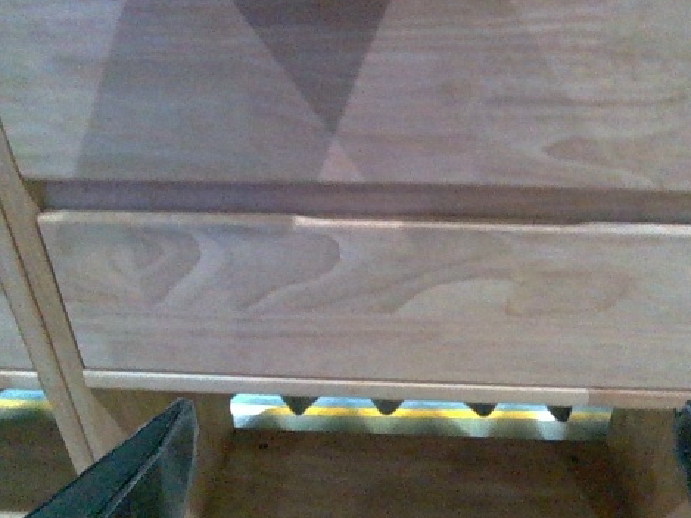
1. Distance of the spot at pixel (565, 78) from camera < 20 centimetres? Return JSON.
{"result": false}
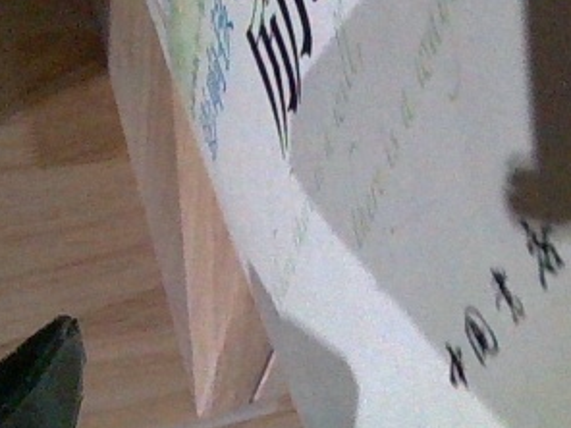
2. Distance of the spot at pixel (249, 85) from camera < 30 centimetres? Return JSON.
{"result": true}
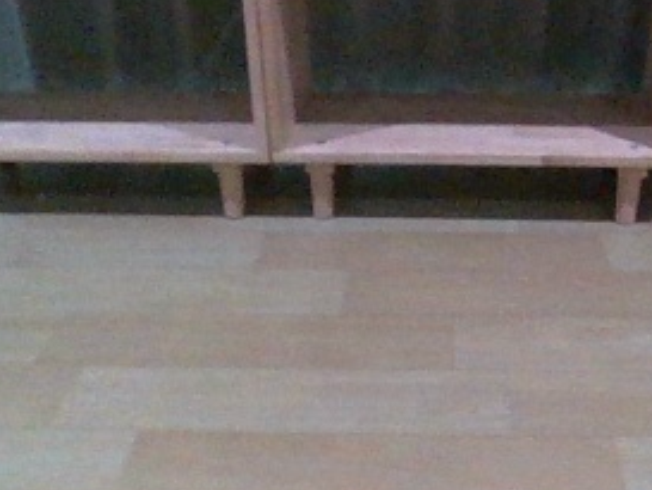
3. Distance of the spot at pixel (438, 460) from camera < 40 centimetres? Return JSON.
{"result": false}
